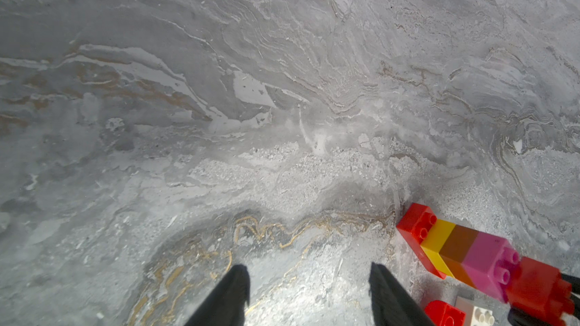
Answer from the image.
Query: How long is the lilac brick @ (491, 259) in actual size (inches)? Reply in plain English.
Result: The overall length of the lilac brick @ (491, 259) works out to 1.7 inches.
